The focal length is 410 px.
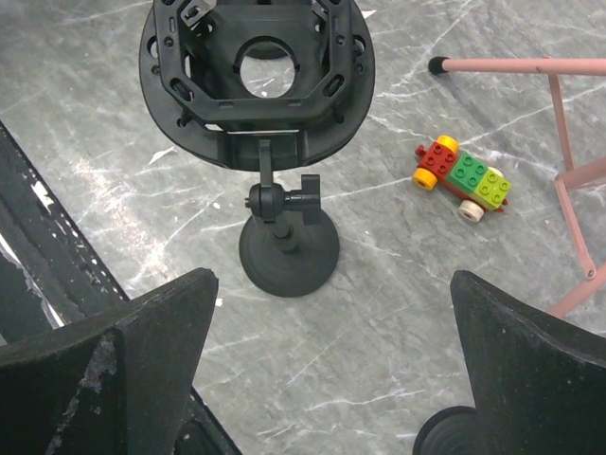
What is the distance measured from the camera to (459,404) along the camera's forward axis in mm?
442

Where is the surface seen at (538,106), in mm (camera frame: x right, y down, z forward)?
(293, -151, 482)

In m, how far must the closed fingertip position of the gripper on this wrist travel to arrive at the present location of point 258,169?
0.077

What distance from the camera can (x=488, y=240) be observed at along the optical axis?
463 mm

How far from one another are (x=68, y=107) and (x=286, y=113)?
16.44 inches

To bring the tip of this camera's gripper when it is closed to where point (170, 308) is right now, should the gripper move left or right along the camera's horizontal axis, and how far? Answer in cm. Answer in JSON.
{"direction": "left", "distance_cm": 4.6}

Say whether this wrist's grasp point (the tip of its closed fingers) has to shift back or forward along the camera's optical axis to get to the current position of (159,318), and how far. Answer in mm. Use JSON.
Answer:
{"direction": "back", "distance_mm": 38}

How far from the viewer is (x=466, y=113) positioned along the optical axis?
1.584 ft

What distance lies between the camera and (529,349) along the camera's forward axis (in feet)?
0.260

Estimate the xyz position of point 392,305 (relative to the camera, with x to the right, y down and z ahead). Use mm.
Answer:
(102, 88, 457)

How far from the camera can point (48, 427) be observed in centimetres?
7.3

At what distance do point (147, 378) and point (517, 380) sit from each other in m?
0.087

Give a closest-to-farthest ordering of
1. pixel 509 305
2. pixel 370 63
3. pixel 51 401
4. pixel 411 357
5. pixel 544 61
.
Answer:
pixel 51 401 → pixel 509 305 → pixel 370 63 → pixel 544 61 → pixel 411 357

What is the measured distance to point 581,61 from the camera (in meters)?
0.313

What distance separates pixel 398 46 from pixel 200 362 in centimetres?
43.4

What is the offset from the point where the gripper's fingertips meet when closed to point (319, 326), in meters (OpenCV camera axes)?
(0.009, 0.091, 0.307)

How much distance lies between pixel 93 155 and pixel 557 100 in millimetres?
497

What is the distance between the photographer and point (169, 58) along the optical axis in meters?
0.176

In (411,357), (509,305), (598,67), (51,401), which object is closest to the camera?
(51,401)

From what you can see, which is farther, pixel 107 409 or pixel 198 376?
pixel 198 376

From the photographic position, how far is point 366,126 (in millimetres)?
483

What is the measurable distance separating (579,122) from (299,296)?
40.6 cm

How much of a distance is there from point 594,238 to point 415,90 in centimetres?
28.2

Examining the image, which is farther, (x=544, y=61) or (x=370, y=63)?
(x=544, y=61)

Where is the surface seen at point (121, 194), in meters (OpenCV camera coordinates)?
(-0.200, -0.037, 0.479)

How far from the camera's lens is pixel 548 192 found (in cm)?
46.9
